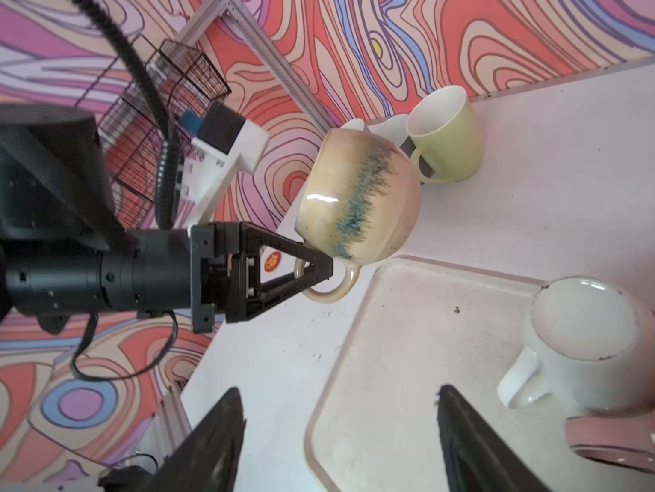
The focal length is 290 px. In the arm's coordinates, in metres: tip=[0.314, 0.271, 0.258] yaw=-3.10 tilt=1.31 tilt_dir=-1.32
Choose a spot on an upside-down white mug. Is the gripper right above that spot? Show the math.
Upside-down white mug: at (581, 333)
Where the gripper would land: (515, 479)
Error right in the picture ≈ 0.083 m
Error up in the picture ≈ 0.050 m
Picture right, in the arm's axes = (cos(yaw), sin(yaw)) = (cos(-3.10), sin(-3.10)) = (-0.999, -0.042)
Picture up, in the arm's axes = (-sin(yaw), cos(yaw)) = (0.042, -0.999)
Move = error right * picture right + error up * picture up = 0.083 * (-0.999, -0.042) + 0.050 * (0.042, -0.999) = (-0.081, -0.053) m
Goal = tip + move = (0.314, 0.271) + (-0.081, -0.053) = (0.233, 0.218) m
Distance to move = sqrt((-0.081)^2 + (-0.053)^2) = 0.097 m
Lined up (within 0.02 m)? 0.097 >= 0.02, so no
